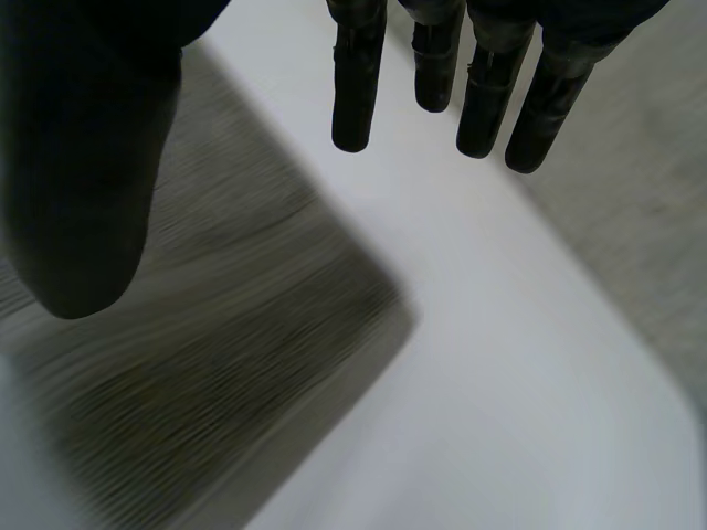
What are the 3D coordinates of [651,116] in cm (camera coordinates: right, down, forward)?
(32.6, -15.7, 46.5)

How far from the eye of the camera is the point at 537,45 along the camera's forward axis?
0.504 m

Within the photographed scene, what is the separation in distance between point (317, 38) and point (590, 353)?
1.469 feet

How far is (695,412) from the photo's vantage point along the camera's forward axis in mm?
534

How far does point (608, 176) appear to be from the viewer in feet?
1.665

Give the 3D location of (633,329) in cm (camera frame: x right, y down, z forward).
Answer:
(36.1, 8.7, 54.8)

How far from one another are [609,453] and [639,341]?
188 millimetres

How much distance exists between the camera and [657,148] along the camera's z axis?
472mm

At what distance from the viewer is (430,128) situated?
49.4 cm

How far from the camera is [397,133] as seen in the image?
44.8cm

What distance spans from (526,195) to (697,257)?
19.8cm

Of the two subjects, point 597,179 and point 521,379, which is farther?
point 597,179

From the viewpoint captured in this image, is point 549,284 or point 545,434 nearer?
point 545,434

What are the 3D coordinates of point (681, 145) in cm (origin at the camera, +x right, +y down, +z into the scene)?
(35.3, -12.4, 45.9)

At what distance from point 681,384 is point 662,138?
0.306 metres

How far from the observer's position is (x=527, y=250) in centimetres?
49.8

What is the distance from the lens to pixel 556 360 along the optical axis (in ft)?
1.442

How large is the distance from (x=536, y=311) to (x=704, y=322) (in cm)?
22.2

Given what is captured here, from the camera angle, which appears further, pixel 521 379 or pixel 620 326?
pixel 620 326

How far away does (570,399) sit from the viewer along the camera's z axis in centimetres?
42.4

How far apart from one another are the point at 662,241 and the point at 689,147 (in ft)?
0.349
